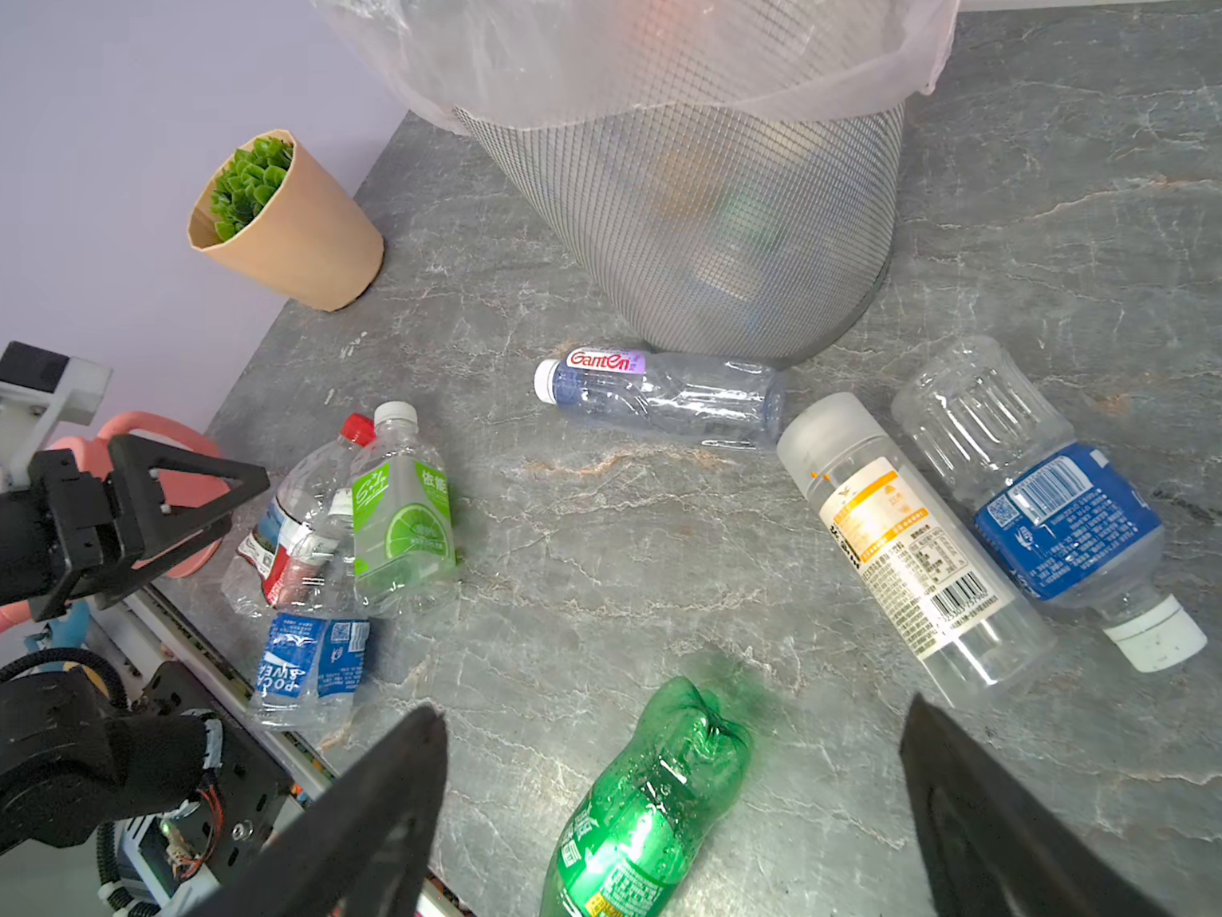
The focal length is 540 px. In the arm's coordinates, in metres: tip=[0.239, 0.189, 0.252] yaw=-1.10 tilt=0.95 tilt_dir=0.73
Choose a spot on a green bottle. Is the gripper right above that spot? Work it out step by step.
Green bottle: at (668, 788)
Going straight down, the gripper lands at: (817, 709)
Gap right in the image: about -0.071 m
Gap up in the image: about -0.031 m
Image right, in the arm's axes = (cos(yaw), sin(yaw)) = (cos(-1.10), sin(-1.10)) = (0.454, -0.891)
Image up, in the arm's axes = (-sin(yaw), cos(yaw)) = (0.891, 0.454)
Move = gap right * image right + gap up * image up = -0.071 * (0.454, -0.891) + (-0.031) * (0.891, 0.454) = (-0.060, 0.049) m
Target = tip + move = (0.239, 0.189) + (-0.060, 0.049) = (0.179, 0.238) m
Distance to move = sqrt((-0.060)^2 + 0.049^2) = 0.077 m
Lined up (within 0.02 m)? 0.077 >= 0.02, so no
